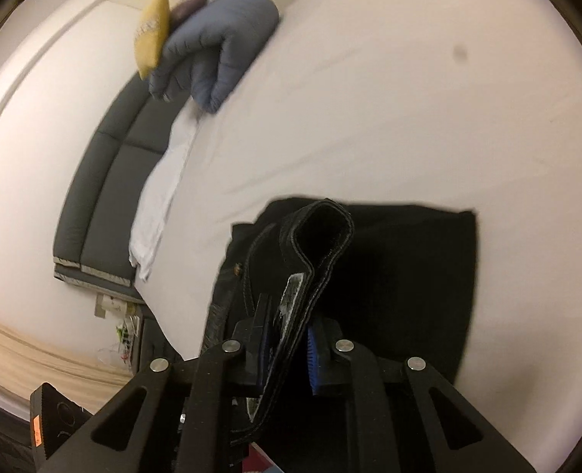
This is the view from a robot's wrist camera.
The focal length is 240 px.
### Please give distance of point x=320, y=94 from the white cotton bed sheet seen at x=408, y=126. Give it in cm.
19

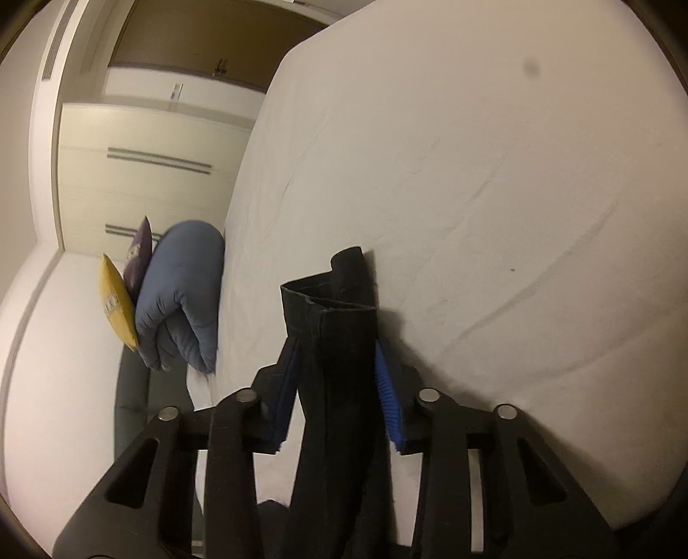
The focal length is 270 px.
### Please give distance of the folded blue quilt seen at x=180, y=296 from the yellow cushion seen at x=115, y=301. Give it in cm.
48

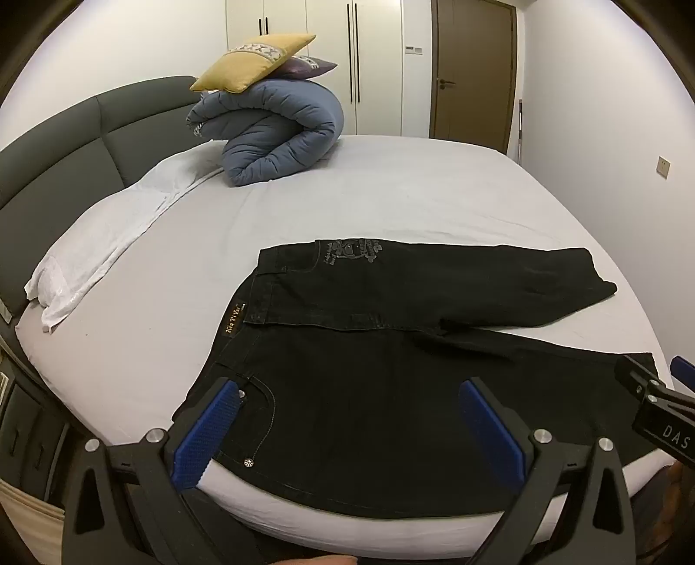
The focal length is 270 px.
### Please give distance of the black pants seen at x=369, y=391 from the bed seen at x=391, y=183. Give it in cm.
70

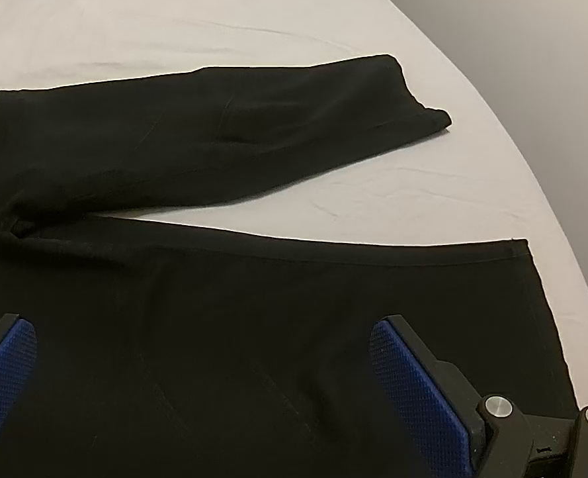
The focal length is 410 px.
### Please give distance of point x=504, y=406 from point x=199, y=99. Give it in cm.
42

